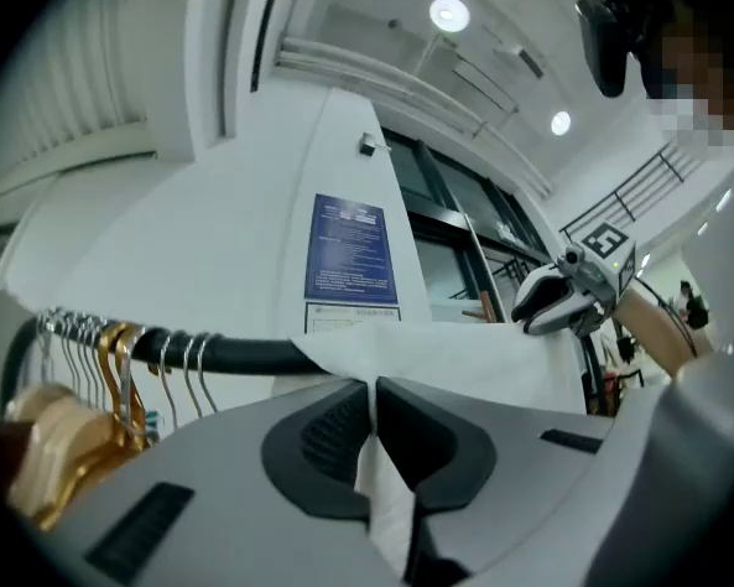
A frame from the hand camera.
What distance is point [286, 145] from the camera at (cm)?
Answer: Roughly 78.9 cm from the viewpoint.
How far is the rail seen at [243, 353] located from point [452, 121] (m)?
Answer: It comes to 3.898 m.
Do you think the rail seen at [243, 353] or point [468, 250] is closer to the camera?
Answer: The rail seen at [243, 353] is closest.
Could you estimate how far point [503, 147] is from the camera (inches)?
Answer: Somewhere near 101.0 in.
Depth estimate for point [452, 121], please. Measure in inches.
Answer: It's about 88.9 in away.
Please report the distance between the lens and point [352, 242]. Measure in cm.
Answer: Roughly 65.4 cm.
